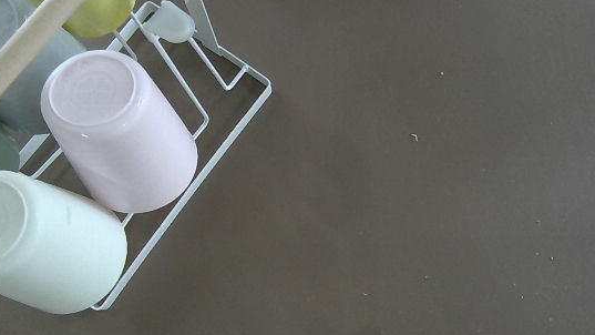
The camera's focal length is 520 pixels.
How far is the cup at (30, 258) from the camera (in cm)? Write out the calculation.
Real size ≈ 6.6 cm
Edges: (15, 300), (58, 187)
Apparent size = √((58 − 15)² + (300 − 187)²) = 121 px
Distance from the camera = focal length × real size / apparent size = 520 × 6.6 / 121 = 28.4 cm
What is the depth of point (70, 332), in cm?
40.4
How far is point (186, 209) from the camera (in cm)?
42.5
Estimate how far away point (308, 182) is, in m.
0.43
